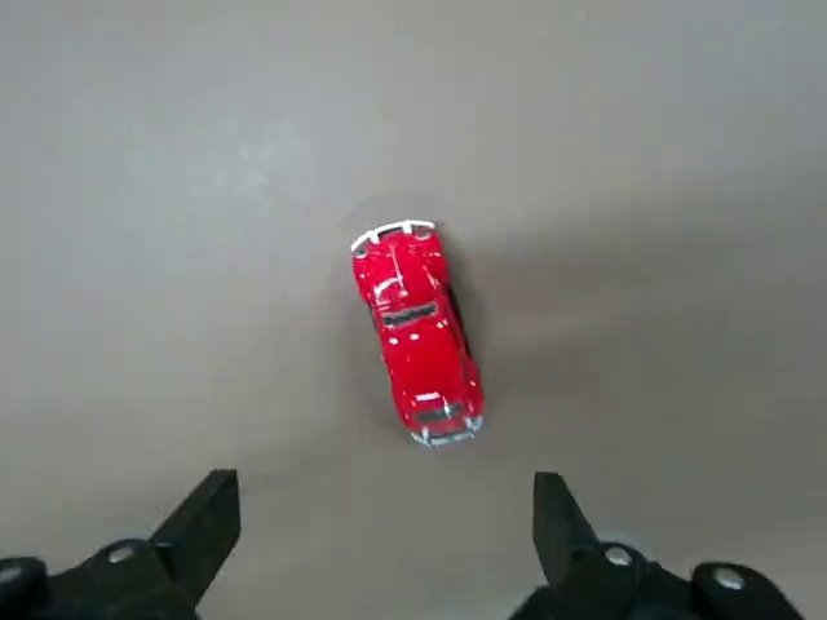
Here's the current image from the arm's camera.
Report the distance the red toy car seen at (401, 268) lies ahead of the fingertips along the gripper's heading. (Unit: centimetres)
9.1 centimetres

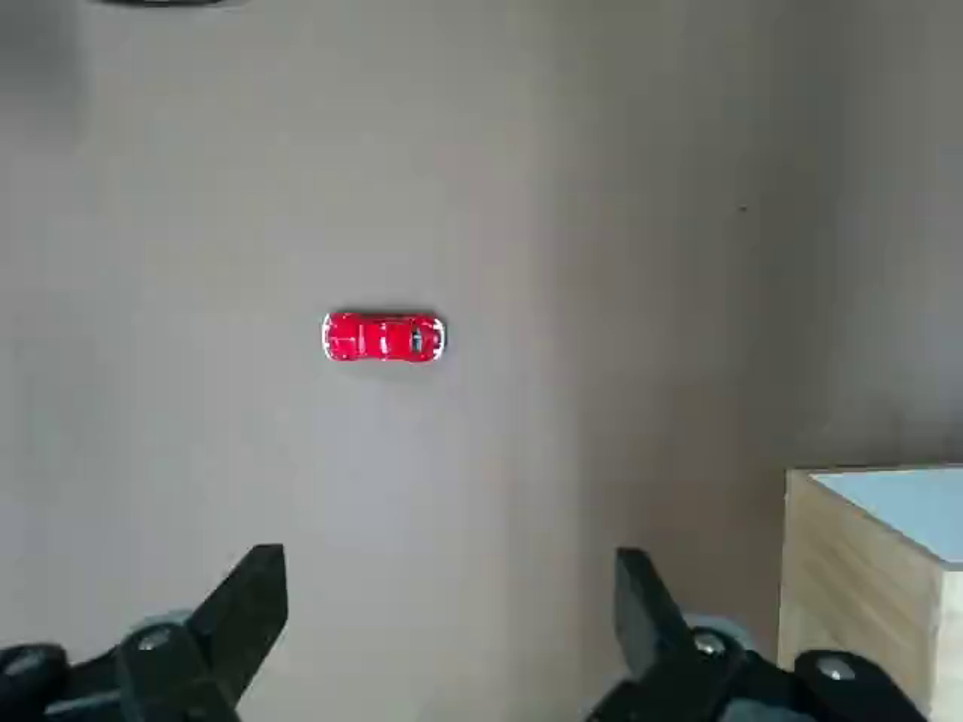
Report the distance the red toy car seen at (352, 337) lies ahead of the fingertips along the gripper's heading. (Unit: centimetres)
40.4 centimetres

